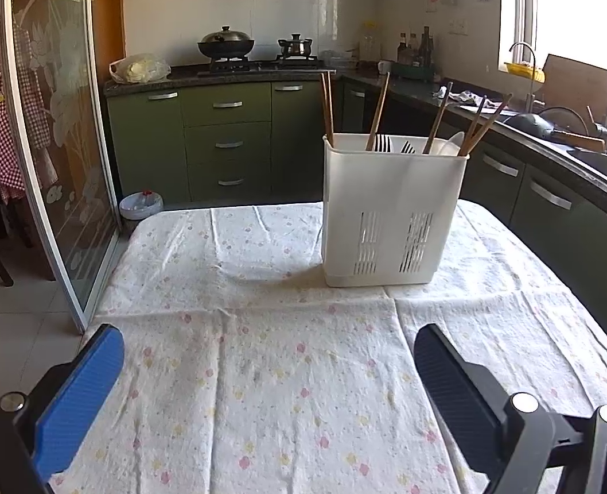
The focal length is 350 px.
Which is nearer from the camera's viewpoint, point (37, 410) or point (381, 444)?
point (37, 410)

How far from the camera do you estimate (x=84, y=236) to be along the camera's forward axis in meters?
1.30

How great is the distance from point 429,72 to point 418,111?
80.6cm

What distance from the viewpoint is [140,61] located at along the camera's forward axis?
5.022 feet

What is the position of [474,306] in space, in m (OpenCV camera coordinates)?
(0.193, 0.067, 0.360)

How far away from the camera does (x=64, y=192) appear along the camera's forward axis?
1111 mm

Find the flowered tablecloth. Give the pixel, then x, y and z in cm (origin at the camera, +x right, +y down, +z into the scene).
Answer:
[271,428], at (-2.2, 14.1, 24.7)

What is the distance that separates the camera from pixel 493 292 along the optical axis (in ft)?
1.28

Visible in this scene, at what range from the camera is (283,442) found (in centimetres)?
23.8

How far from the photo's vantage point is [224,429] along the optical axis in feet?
0.80

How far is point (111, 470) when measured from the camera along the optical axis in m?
0.20

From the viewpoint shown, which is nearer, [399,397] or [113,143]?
[399,397]

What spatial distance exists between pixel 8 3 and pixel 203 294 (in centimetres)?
102.1

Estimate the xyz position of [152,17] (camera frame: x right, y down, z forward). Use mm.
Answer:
(-932, -1466, 1756)

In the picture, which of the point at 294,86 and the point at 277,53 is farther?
the point at 277,53

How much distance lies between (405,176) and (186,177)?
1.75m

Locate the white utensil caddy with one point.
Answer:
(392,216)

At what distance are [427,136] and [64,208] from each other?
4.437ft

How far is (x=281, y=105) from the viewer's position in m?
1.77
